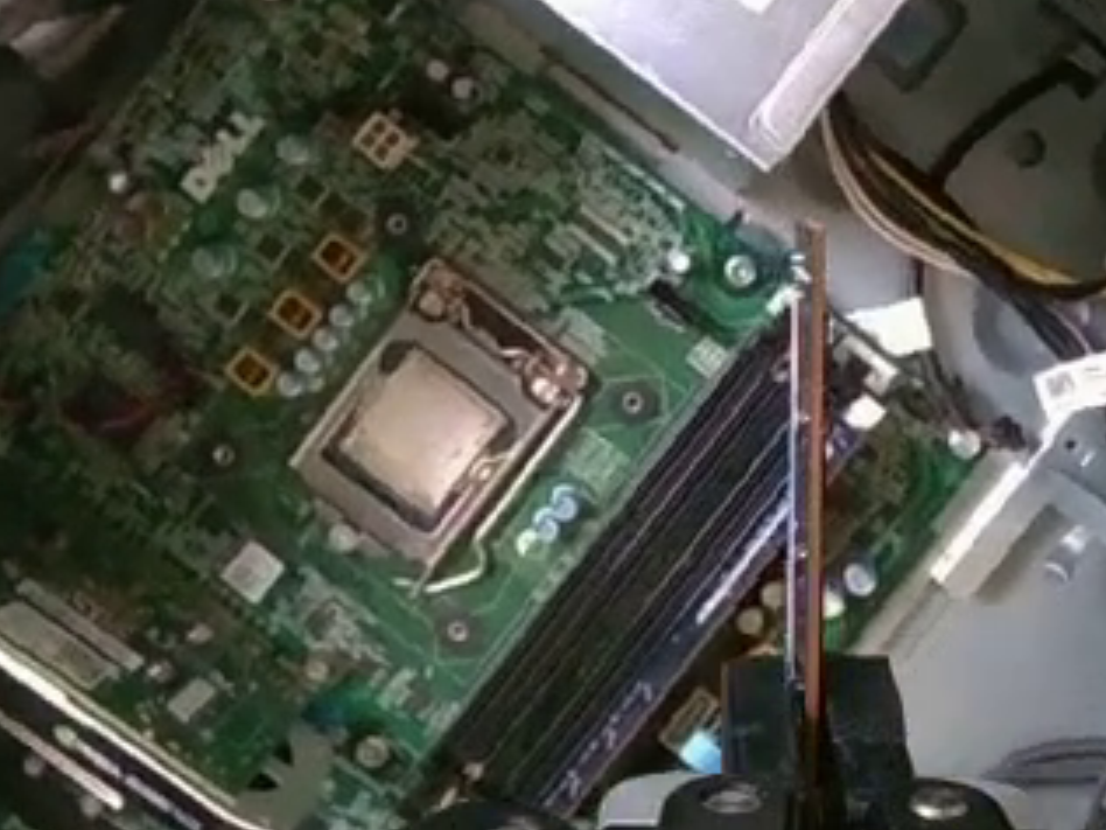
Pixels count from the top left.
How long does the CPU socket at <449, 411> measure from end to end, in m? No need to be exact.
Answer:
0.07 metres
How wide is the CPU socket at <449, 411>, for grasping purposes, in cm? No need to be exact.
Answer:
5 centimetres
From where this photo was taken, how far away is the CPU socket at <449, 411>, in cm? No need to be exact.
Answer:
35 centimetres
